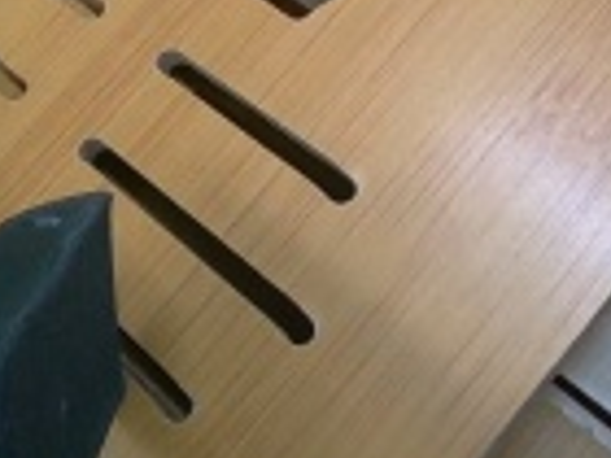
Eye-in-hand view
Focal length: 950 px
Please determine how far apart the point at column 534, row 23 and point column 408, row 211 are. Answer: 2.9cm
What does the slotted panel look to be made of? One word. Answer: Wood
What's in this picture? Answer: A close-up of a light wood-grain panel with several long rounded slots cut through it, and a dark gripper finger at the left edge.
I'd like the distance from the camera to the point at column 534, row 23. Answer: 11.9cm
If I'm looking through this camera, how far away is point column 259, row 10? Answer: 13.0cm
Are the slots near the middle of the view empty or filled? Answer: They look empty
